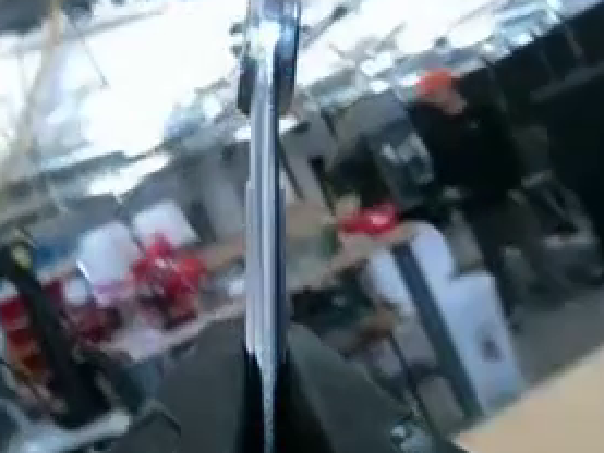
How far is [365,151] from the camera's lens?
13.656 ft

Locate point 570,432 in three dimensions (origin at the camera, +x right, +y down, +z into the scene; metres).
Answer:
(0.368, 0.289, 1.049)

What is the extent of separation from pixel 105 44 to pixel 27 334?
375.2cm

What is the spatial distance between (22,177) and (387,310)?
9.142 ft

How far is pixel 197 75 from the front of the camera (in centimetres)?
487.3

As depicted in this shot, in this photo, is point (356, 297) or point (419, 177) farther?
point (419, 177)

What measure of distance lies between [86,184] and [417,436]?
4953 mm

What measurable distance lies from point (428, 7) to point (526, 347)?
7.485 ft

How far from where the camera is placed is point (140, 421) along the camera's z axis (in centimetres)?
7.1

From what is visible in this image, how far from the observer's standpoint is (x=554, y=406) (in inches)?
45.50

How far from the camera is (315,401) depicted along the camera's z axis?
7.8 cm

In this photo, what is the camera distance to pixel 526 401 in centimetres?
121.8

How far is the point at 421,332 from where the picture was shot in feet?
9.904

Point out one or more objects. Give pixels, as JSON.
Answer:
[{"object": "wrench", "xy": [267, 168]}]

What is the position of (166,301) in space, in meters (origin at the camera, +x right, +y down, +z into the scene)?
(-0.523, 0.288, 2.652)

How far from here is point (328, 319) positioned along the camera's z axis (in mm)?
3194

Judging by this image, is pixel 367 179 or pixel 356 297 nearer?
pixel 356 297

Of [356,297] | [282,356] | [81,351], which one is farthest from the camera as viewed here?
[356,297]
